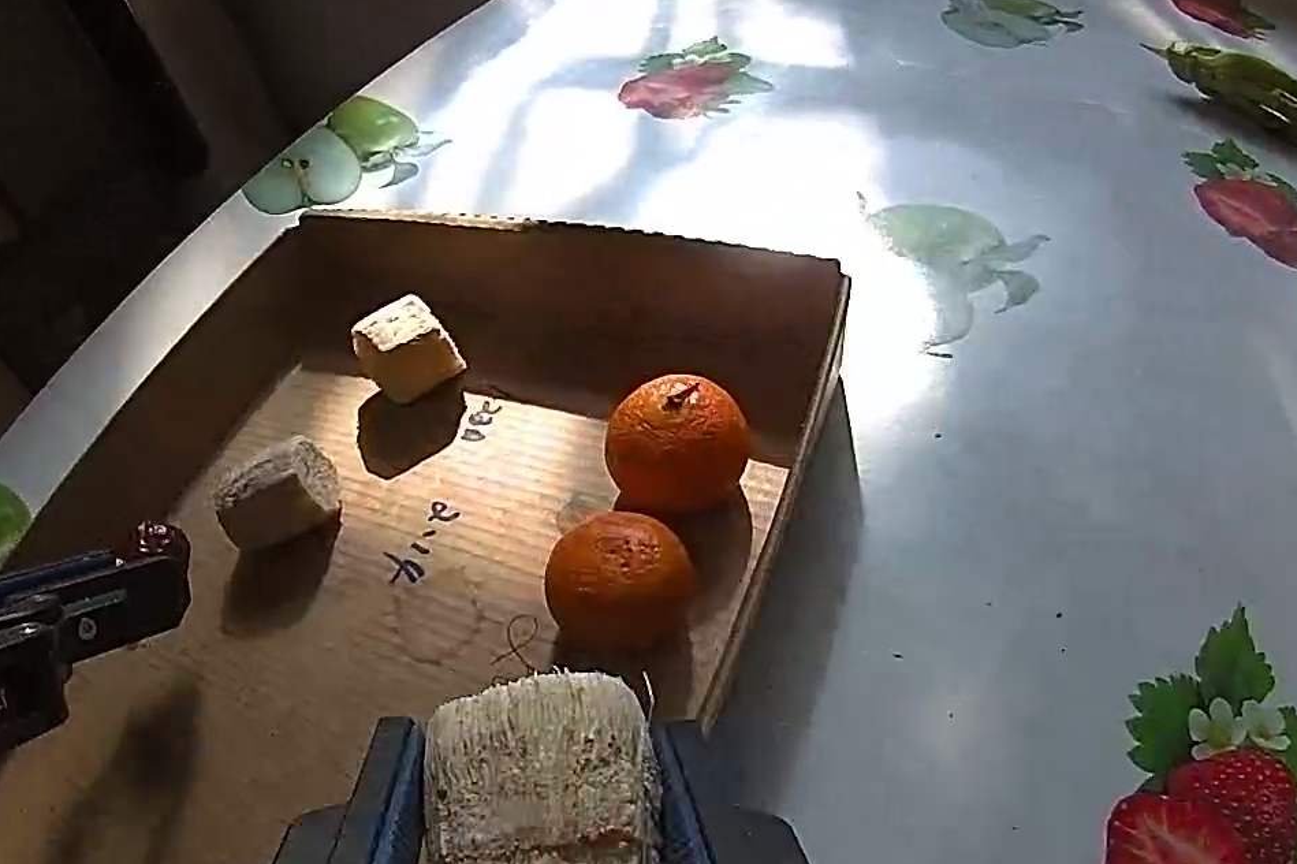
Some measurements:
<question>One person says the tangerine at [675, 439] is left of the beige chunk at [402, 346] in the camera view; another says right. Which word did the correct person use: left or right?
a. right
b. left</question>
<answer>a</answer>
<question>Using pixel coordinates with the origin at the top-left corner, does the tangerine at [675, 439] have a larger x value than the beige chunk?
a. yes
b. no</question>
<answer>a</answer>
